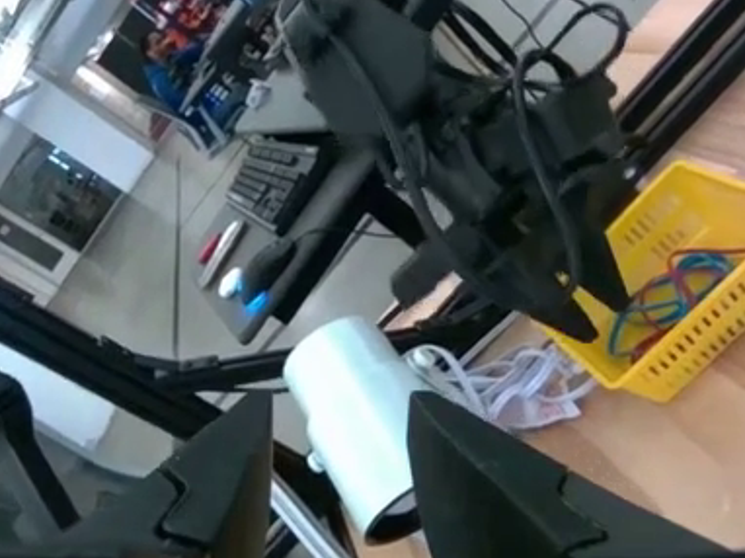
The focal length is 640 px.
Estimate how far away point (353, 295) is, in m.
2.477
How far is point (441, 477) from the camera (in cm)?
8.7
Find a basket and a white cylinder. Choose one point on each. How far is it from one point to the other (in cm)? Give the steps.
Basket: at (699, 209), depth ≈ 46.1 cm
White cylinder: at (352, 383), depth ≈ 47.4 cm
Difference across the image ≈ 28.4 cm
Depth difference = 47.4 − 46.1 = 1.3 cm
Straight-line distance = √(difference across the image² + depth difference²) = √(28.4² + 1.3²) = 28.4 cm
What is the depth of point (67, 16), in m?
4.523
